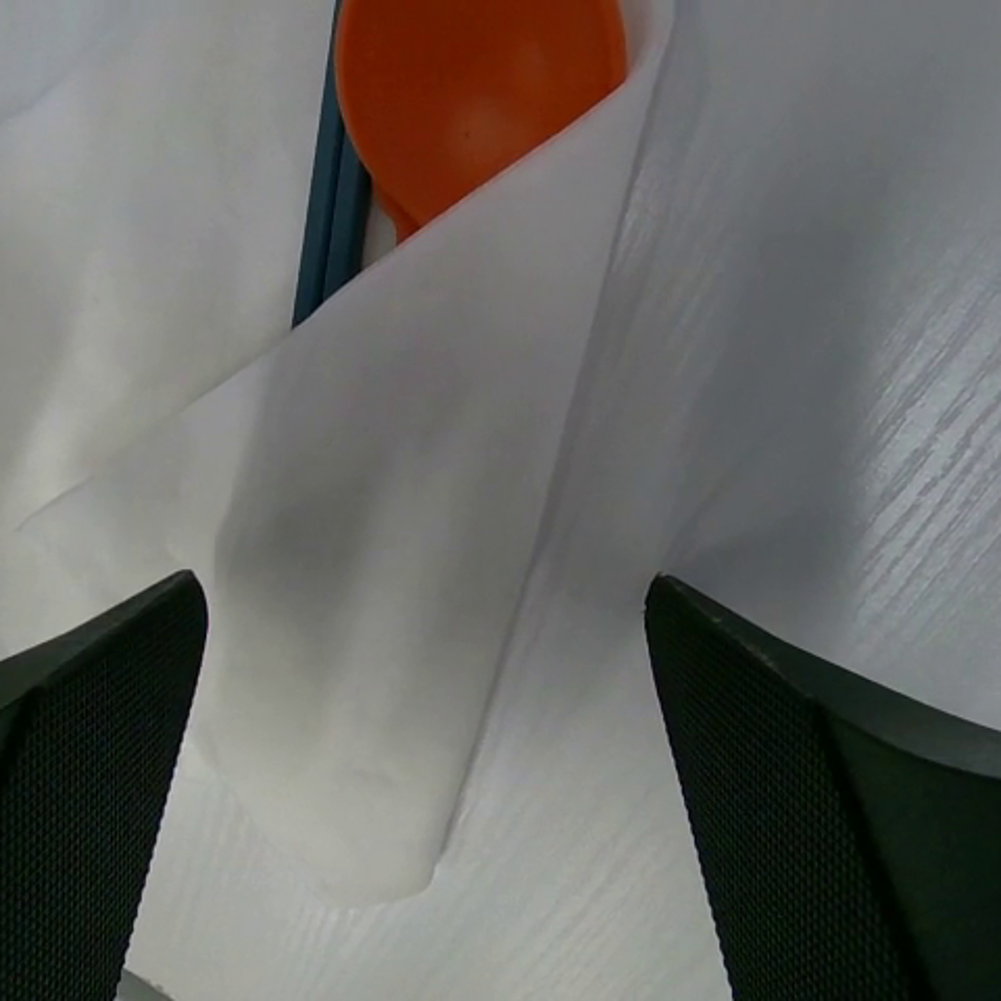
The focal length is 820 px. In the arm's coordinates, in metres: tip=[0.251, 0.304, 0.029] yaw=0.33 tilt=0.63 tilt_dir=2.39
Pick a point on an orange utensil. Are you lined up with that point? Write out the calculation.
Orange utensil: pixel (453, 84)
Where the gripper would land, going straight down: (443, 568)
Error right in the picture ≈ 0.006 m
Error up in the picture ≈ 0.085 m
Picture right, in the arm's axes = (cos(yaw), sin(yaw)) = (cos(0.33), sin(0.33)) = (0.946, 0.324)
Picture up, in the arm's axes = (-sin(yaw), cos(yaw)) = (-0.324, 0.946)
Move = error right × picture right + error up × picture up = 0.006 × (0.946, 0.324) + 0.085 × (-0.324, 0.946) = (-0.022, 0.082) m
Target = tip + move = (0.251, 0.304) + (-0.022, 0.082) = (0.229, 0.386) m
Length of the move = √((-0.022)² + 0.082²) = 0.085 m
Lined up (within 0.02 m)? 0.085 ≥ 0.02, so no
